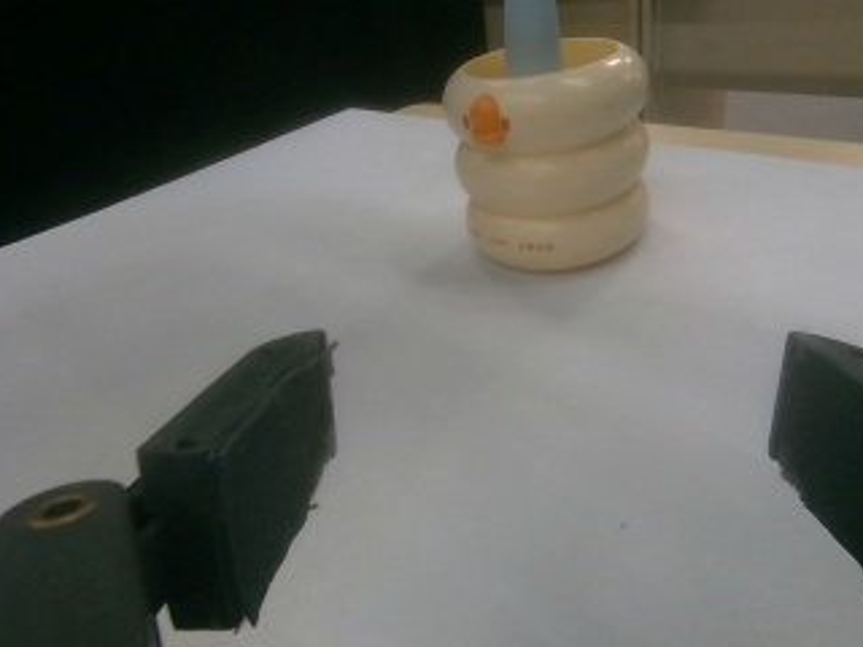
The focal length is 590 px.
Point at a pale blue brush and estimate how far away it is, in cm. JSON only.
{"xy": [535, 39], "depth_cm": 27.8}
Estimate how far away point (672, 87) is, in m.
1.673
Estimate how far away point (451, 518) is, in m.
0.198
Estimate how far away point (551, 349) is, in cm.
26.4
